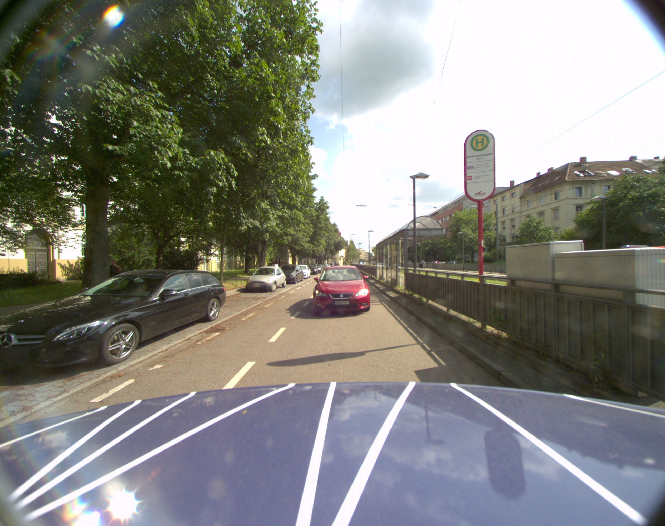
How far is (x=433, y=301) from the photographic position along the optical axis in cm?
651

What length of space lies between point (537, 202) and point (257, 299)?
196 ft

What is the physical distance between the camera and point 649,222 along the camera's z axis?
70.1ft

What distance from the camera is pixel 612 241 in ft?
72.9

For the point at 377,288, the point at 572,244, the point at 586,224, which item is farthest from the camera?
the point at 572,244

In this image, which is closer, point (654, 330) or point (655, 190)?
point (654, 330)

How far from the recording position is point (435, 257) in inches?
2685

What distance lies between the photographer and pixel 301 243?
2863 cm

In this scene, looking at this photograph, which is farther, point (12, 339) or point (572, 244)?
point (572, 244)

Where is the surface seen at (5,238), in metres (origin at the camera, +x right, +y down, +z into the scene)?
(-22.22, -1.80, 15.81)

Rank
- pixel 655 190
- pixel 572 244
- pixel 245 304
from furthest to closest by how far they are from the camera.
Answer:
pixel 572 244 > pixel 655 190 > pixel 245 304

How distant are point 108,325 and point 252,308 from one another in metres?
5.60

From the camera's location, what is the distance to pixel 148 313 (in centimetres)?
447

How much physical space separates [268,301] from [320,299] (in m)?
4.57

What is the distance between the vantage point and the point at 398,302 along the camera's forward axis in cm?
870

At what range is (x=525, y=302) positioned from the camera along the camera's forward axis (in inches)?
123

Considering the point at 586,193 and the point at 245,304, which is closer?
the point at 245,304

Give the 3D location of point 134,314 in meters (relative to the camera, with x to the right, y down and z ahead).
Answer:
(-3.64, 0.89, 4.26)

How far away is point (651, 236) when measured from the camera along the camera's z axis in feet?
63.7

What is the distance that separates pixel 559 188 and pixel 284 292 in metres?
55.3

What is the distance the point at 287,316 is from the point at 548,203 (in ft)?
191

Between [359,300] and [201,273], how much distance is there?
3611cm

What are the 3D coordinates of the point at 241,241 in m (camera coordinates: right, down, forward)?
(-11.02, -2.86, 27.72)
